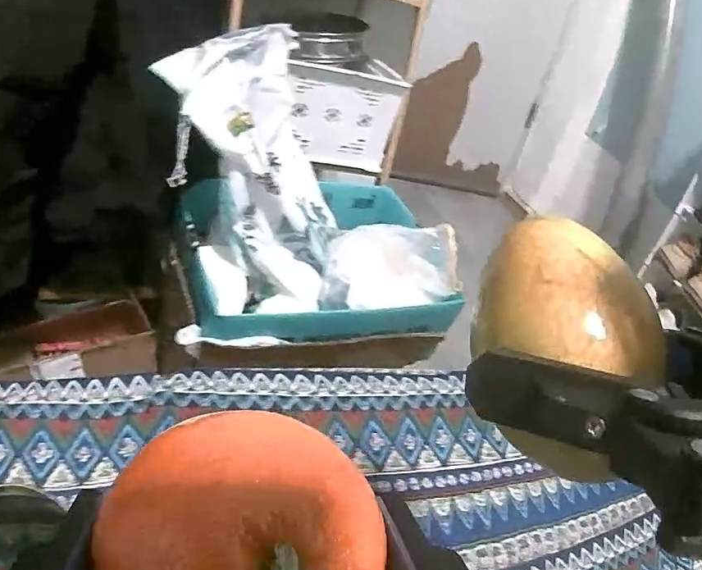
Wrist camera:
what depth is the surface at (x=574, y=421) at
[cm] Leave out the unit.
10.2
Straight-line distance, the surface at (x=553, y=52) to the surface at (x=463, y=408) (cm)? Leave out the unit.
171.5
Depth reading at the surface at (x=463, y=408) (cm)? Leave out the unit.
48.6
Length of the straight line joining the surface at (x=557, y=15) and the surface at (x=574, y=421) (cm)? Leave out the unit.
195.3
